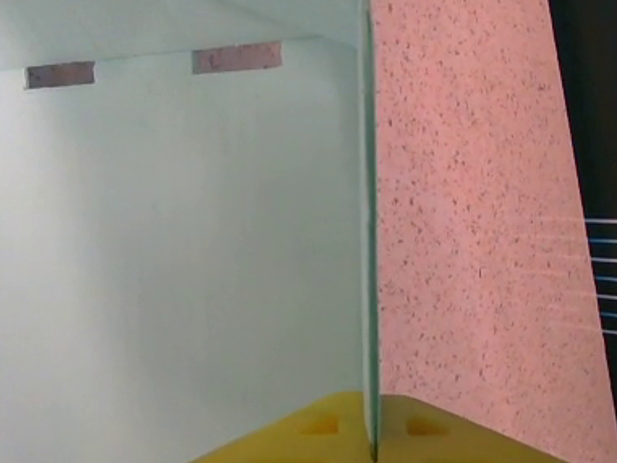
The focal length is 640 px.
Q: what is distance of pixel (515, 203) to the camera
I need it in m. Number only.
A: 0.391
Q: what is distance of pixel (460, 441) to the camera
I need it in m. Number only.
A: 0.076
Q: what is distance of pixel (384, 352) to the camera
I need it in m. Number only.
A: 0.297
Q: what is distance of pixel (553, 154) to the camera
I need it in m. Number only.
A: 0.432
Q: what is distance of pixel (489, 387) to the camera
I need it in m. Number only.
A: 0.375
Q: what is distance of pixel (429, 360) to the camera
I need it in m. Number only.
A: 0.326
